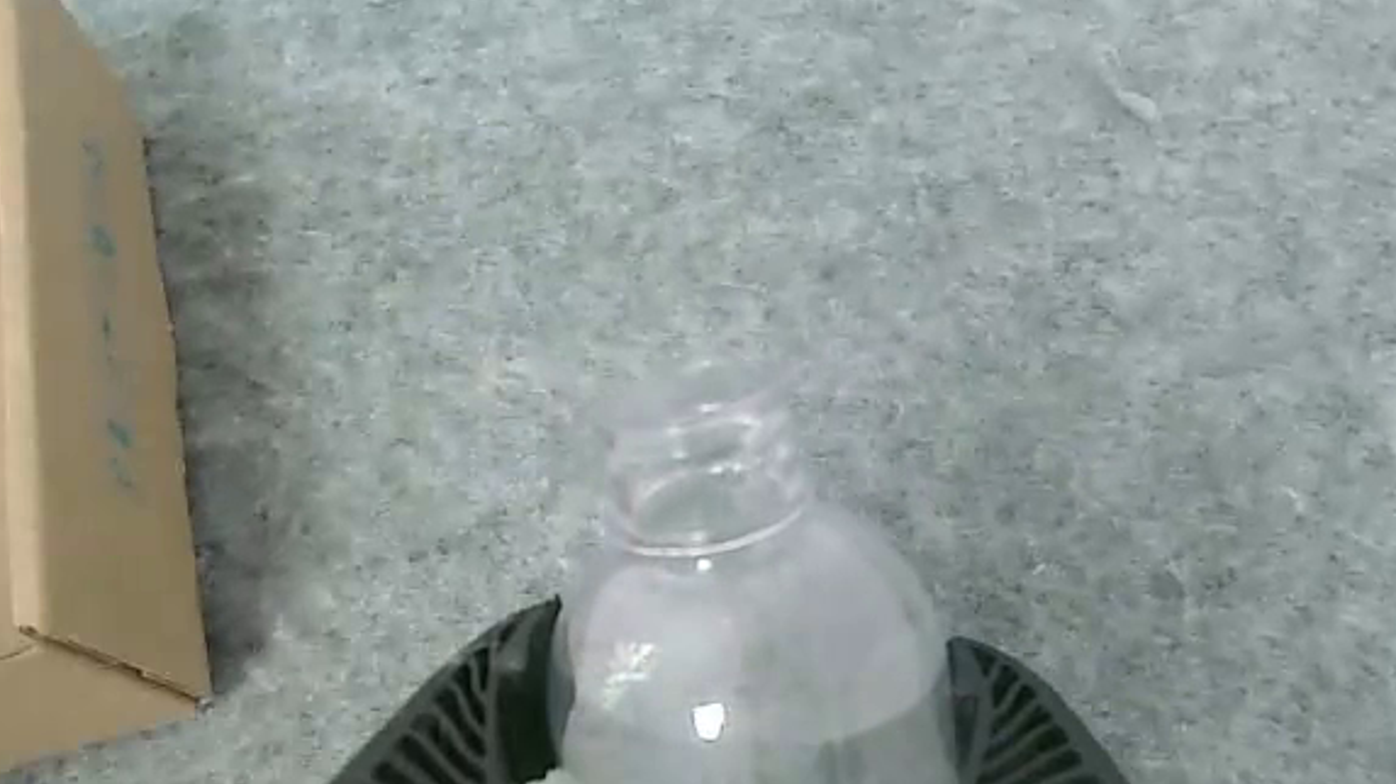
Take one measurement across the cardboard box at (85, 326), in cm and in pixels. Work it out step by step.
Actual size ≈ 14.3 cm
Edges: (85, 42), (85, 741)
Size in pixels = 741 - 42 = 699 px
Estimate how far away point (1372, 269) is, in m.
0.230
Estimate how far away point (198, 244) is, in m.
0.247
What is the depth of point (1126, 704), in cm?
20.1
